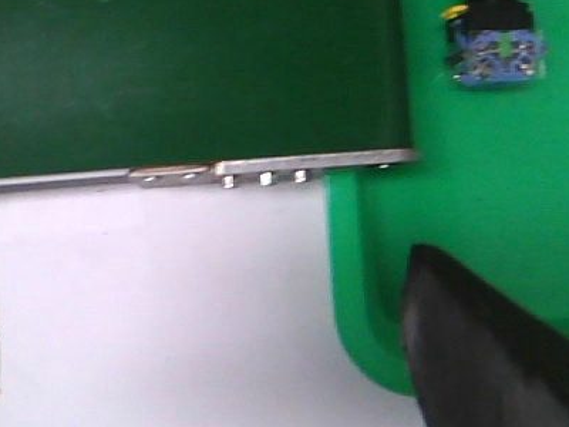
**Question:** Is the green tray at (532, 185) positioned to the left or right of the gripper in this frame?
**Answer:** right

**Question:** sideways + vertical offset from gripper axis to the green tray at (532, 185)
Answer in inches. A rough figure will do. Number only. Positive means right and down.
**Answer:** (6, 3)

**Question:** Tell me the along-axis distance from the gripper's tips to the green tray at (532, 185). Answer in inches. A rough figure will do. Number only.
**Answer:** 8

